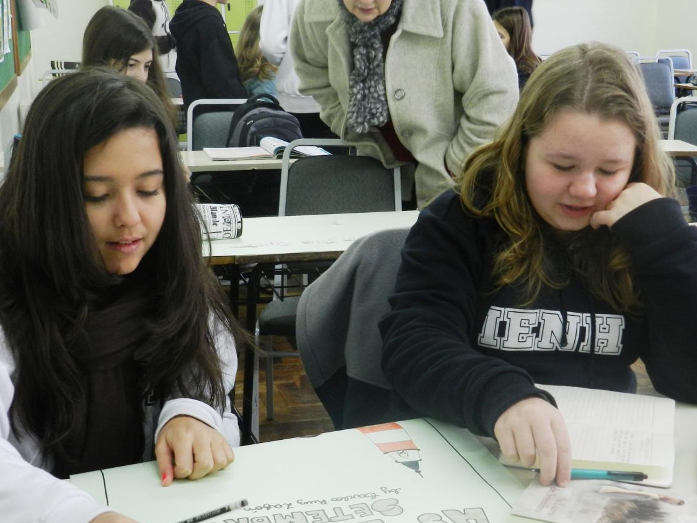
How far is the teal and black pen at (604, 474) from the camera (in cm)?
99.6
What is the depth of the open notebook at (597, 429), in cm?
108.5
